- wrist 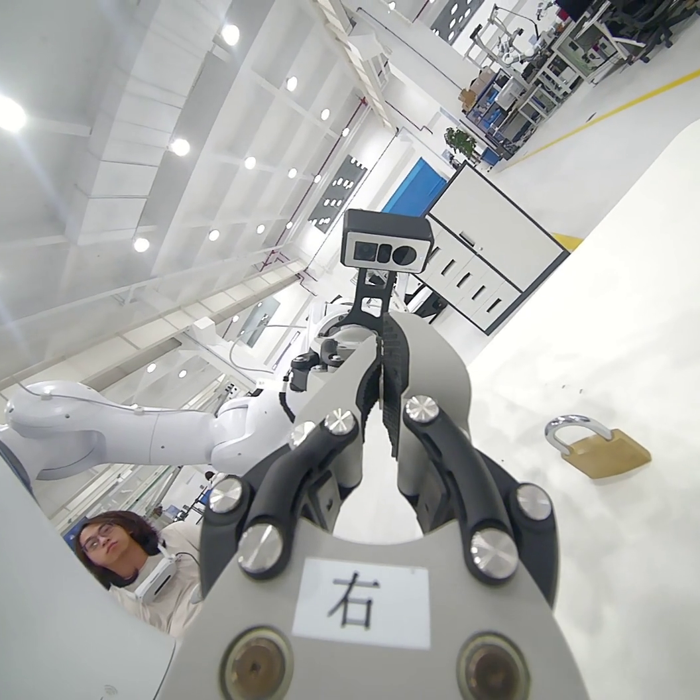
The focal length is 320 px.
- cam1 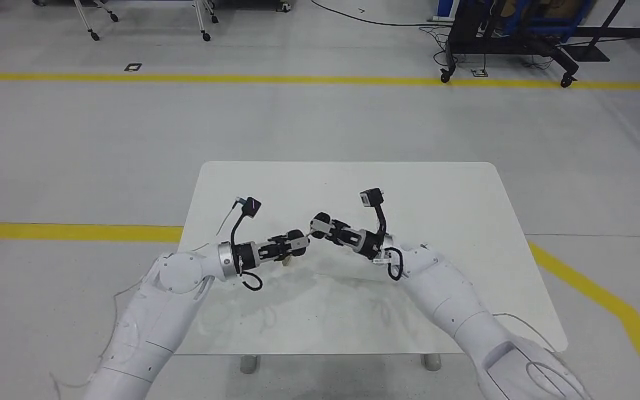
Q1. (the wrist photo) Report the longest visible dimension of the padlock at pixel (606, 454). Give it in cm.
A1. 6.2

